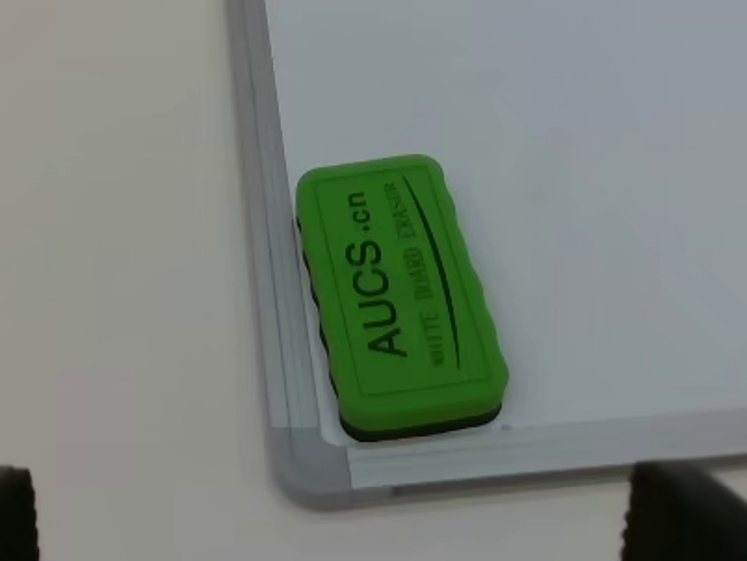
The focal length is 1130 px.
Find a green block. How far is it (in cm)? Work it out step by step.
Location: (419, 368)
Edges: (320, 314), (476, 278)
Apparent size = √((476 − 320)² + (314 − 278)²) = 160 px
Physical size ≈ 5.8 cm
Depth = focal length × physical size / apparent size = 1130 × 5.8 / 160 = 41.0 cm
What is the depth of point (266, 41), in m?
0.515
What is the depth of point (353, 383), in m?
0.383
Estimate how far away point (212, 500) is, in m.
0.387
